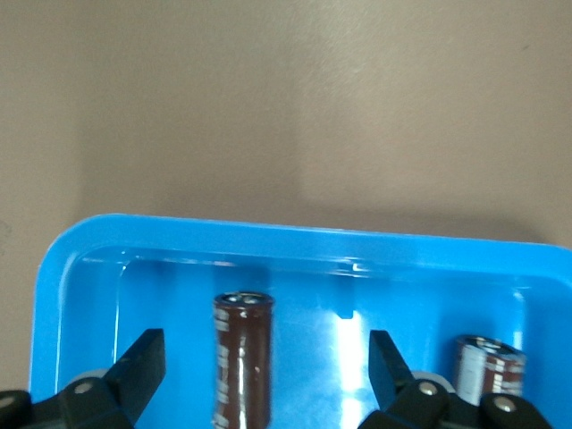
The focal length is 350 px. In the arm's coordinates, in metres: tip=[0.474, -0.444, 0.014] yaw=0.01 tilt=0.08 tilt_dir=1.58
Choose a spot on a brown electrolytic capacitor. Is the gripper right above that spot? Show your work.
Brown electrolytic capacitor: pixel (243, 358)
Where the gripper would land: (267, 349)
Offset right in the image ≈ -0.009 m
Offset up in the image ≈ 0.002 m
Image right, in the arm's axes = (cos(yaw), sin(yaw)) = (cos(0.01), sin(0.01)) = (1.000, 0.010)
Image up, in the arm's axes = (-sin(yaw), cos(yaw)) = (-0.010, 1.000)
Move = offset right × image right + offset up × image up = -0.009 × (1.000, 0.010) + 0.002 × (-0.010, 1.000) = (-0.009, 0.002) m
Target = tip + move = (0.474, -0.444) + (-0.009, 0.002) = (0.465, -0.442) m
Length of the move = √((-0.009)² + 0.002²) = 0.009 m
Lined up (within 0.02 m)? 0.009 < 0.02, so yes
